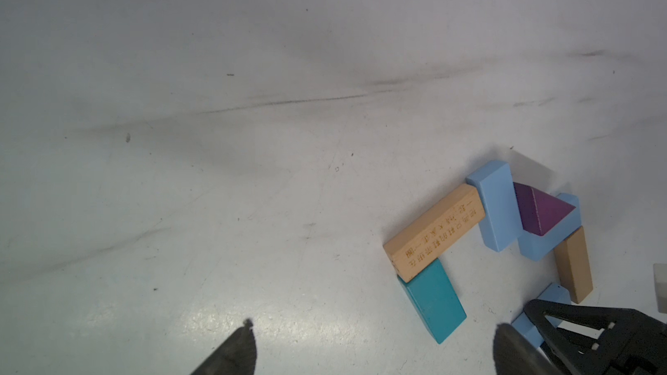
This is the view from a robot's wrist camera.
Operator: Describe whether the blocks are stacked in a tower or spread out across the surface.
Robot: They are spread out across the surface in a rough curved chain.
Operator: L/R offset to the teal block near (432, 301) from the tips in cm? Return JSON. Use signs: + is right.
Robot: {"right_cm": 4.9}
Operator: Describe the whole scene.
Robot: Several coloured blocks, including blue, tan, teal and purple ones, form a rough curve on the right side of a pale, grey-veined surface. Black gripper parts show along the bottom edge, and another black, gripper-like object is at the lower right by a blue block. The left side of the surface is mostly empty apart from small specks.
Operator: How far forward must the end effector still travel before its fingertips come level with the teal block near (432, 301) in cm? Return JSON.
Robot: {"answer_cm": 7.6}
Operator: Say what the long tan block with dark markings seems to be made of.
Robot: Probably wood.
